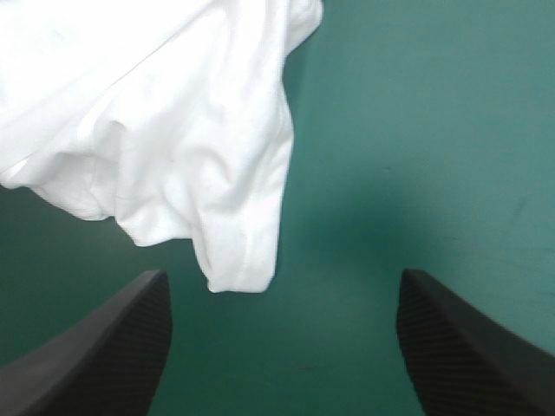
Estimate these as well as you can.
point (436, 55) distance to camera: 231 mm
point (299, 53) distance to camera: 250 mm
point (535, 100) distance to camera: 218 mm
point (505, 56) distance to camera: 222 mm
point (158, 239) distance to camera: 248 mm
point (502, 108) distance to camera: 222 mm
